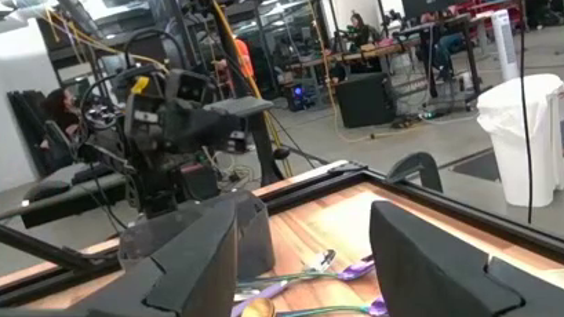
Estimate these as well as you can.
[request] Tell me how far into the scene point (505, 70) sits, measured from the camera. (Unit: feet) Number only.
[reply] 16.0
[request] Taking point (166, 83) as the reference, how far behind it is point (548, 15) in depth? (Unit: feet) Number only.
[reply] 16.7
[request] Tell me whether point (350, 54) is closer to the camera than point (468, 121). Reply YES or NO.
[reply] NO
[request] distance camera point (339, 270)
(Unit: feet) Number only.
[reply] 1.8
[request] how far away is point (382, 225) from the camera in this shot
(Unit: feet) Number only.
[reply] 0.3
